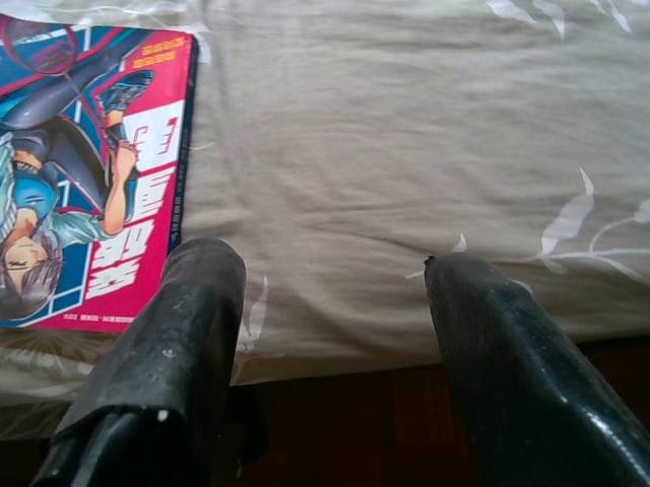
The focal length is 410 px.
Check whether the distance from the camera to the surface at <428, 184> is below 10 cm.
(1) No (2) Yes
(1) No
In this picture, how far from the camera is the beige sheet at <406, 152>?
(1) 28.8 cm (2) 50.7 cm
(1) 28.8 cm
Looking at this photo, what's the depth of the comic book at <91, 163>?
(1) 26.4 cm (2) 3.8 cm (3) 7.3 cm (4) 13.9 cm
(1) 26.4 cm
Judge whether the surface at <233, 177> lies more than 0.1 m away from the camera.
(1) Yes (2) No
(1) Yes
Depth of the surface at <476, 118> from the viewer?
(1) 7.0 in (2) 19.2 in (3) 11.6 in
(3) 11.6 in
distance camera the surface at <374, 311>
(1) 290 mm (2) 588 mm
(1) 290 mm
